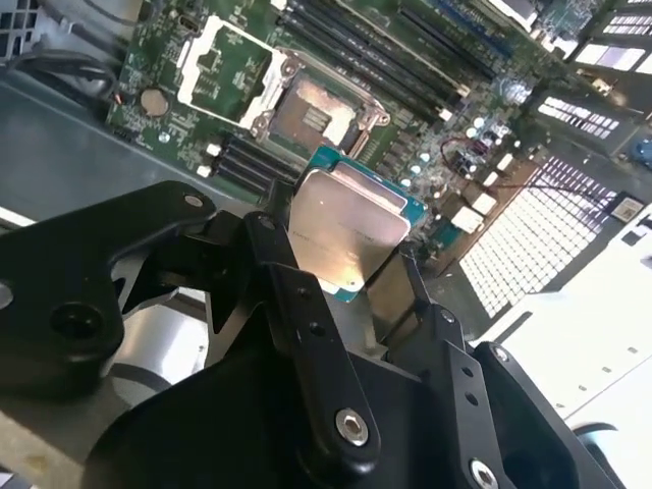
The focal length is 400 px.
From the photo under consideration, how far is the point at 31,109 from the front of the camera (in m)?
0.293

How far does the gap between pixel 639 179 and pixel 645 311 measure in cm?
33.6

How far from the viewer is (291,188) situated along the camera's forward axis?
0.140m

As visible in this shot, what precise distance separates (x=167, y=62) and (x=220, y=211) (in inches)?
9.34

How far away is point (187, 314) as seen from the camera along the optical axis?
0.744ft

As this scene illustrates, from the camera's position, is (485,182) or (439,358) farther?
(485,182)

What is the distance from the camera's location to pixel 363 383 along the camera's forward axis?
8.0 centimetres

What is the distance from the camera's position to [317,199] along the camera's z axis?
13.6 cm

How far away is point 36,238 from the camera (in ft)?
0.233

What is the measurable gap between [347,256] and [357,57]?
8.11 inches

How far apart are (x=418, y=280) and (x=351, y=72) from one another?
0.716 ft

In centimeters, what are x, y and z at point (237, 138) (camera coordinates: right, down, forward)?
(-7.0, -8.5, 32.3)

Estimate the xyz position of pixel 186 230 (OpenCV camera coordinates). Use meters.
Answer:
(-0.034, -0.003, 0.098)

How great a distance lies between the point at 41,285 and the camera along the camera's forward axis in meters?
0.063

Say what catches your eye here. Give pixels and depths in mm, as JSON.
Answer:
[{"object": "cpu", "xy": [341, 219], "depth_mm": 139}]

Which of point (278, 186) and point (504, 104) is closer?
point (278, 186)

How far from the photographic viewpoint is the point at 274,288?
0.084m

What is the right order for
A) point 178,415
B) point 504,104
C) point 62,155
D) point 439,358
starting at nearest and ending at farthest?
point 178,415 → point 439,358 → point 62,155 → point 504,104
